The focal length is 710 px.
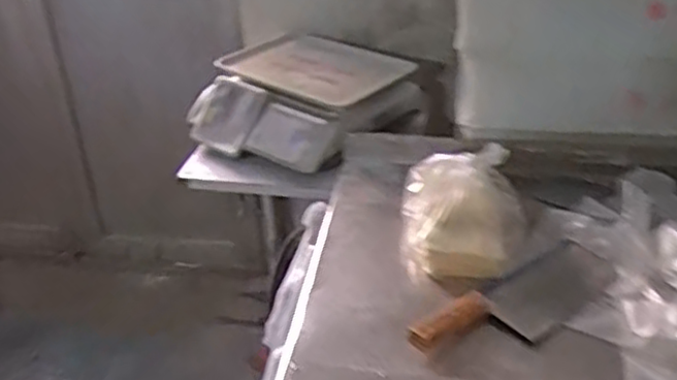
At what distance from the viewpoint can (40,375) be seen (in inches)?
75.91

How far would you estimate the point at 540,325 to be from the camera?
0.864 meters

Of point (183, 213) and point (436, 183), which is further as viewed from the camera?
point (183, 213)

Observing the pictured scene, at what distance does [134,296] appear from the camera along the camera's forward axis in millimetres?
2225

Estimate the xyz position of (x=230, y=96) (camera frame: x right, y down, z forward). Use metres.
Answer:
(-0.210, -0.182, 1.388)

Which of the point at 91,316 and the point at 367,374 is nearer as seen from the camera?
the point at 367,374

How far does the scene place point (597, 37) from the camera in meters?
1.098

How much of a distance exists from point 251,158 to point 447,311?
608 mm

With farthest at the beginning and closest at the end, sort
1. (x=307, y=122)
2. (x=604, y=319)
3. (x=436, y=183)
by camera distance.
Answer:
(x=307, y=122) > (x=436, y=183) > (x=604, y=319)

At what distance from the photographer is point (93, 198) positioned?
7.027 feet

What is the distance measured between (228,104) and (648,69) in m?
0.752

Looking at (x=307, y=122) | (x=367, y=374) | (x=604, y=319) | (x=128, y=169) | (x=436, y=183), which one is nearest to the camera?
(x=367, y=374)

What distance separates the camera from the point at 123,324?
209.1cm

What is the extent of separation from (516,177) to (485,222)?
11.52 inches

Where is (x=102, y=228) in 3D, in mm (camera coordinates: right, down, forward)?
(-719, 118, 2170)

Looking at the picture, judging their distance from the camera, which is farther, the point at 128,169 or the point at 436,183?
the point at 128,169

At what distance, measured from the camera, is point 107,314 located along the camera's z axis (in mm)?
2148

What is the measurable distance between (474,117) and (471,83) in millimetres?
61

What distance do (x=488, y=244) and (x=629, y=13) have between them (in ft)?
1.373

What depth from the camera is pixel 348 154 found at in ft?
4.017

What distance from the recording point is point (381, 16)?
5.223ft

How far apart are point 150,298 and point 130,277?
92 mm

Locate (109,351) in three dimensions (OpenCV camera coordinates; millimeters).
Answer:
(-653, 462, 2035)
